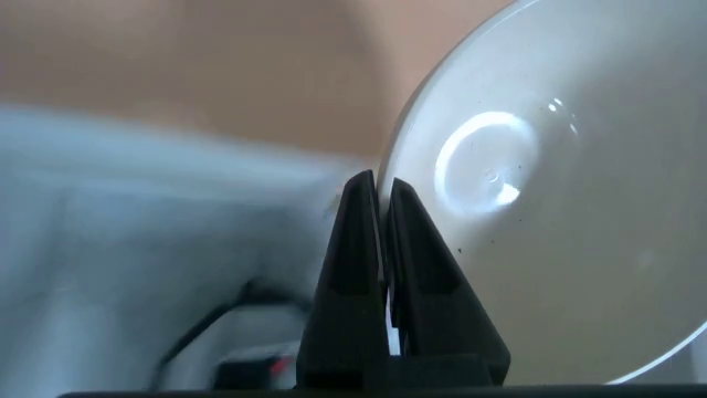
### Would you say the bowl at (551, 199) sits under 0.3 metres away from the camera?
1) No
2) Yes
2)

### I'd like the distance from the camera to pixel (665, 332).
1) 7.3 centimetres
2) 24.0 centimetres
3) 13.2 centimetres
3)

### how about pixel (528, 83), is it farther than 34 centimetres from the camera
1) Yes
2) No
2)

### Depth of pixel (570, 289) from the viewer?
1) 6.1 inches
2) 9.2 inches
1)

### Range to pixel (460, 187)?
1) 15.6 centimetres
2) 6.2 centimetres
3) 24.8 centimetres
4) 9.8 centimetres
1)

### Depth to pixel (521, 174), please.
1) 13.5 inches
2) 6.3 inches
2)

